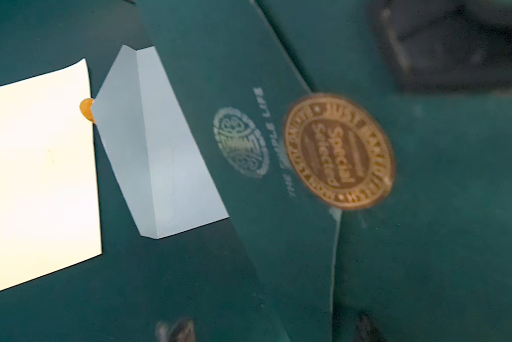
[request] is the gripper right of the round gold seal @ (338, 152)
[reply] No.
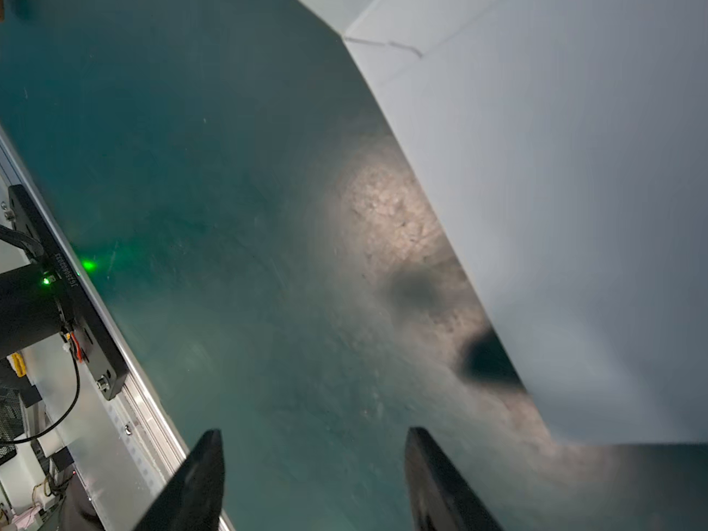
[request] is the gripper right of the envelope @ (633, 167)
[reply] No.
